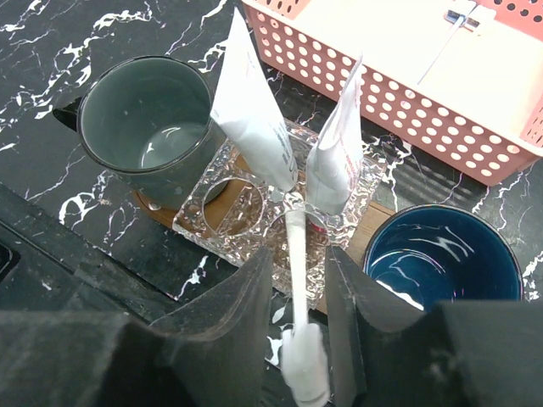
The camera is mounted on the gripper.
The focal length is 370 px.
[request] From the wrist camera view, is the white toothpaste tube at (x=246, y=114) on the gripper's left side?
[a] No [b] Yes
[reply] b
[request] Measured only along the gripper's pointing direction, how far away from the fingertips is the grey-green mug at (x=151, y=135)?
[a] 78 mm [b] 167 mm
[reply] b
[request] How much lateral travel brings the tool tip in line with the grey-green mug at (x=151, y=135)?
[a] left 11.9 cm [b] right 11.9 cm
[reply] a
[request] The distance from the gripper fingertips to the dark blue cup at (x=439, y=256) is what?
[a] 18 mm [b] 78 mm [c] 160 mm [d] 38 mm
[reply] c
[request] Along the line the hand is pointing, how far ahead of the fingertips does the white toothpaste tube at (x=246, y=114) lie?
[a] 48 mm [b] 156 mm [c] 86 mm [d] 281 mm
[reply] a
